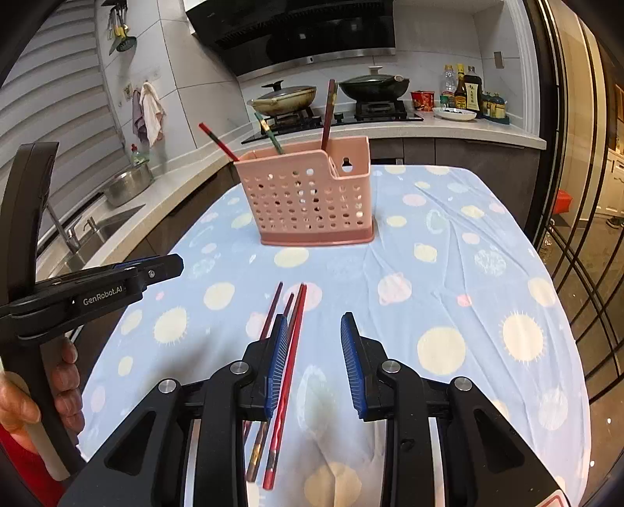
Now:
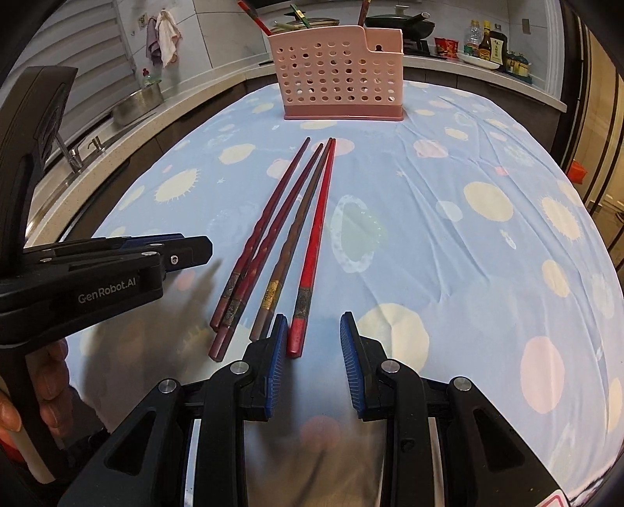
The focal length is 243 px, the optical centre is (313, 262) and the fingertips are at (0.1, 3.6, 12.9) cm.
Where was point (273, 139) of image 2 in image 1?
[251, 279]
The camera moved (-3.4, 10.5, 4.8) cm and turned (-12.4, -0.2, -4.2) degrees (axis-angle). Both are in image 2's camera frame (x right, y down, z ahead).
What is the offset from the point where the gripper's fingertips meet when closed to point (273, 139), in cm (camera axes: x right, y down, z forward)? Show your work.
Same point in image 1: (251, 279)
Lens distortion: too large to triangulate
Depth ≈ 28.4 cm
Right of the camera ≈ -5.1 cm
Down from the camera ≈ -16.0 cm
From the fingertips = (right, down, depth) - fingertips = (-5.1, -16.0, 28.4) - (0.1, 3.6, 12.9) = (-5.2, -19.6, 15.5) cm
Between the fingers? no
